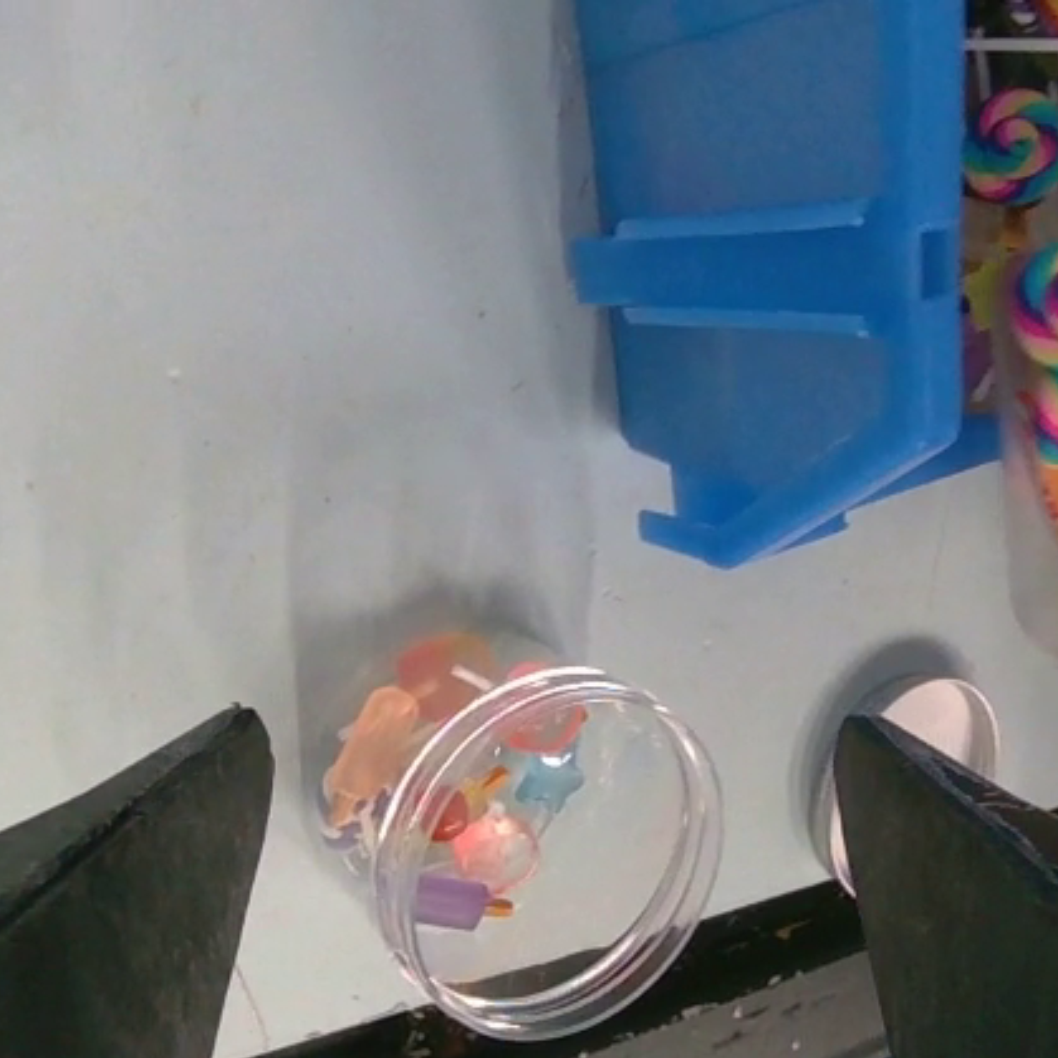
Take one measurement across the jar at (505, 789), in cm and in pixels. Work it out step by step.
Physical span ≈ 10.2 cm
Opposite edges: (407, 641), (641, 992)
Apparent span = √((641 − 407)² + (992 − 641)²) = 422 px
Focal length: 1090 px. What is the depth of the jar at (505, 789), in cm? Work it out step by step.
Depth = focal length × physical span / apparent span = 1090 × 10.2 / 422 = 26.3 cm
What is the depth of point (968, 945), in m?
0.10
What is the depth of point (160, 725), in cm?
24.5
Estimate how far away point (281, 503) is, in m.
0.25
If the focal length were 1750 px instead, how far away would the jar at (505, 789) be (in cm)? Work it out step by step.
Depth = focal length × physical span / apparent span = 1750 × 10.2 / 422 = 42.3 cm
